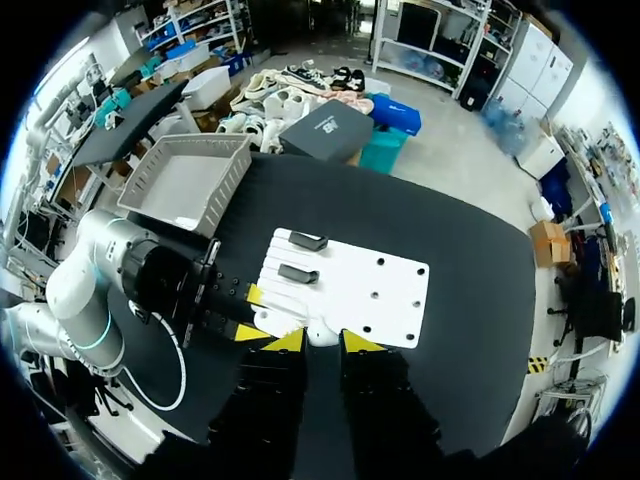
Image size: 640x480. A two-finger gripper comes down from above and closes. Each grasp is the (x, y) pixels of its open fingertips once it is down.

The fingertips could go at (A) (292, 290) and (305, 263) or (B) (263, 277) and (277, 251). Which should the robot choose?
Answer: A

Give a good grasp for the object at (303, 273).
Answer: [[296, 288], [302, 265]]

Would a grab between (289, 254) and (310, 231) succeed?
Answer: Yes

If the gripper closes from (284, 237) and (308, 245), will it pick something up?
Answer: No

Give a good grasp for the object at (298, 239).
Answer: [[305, 255], [311, 234]]

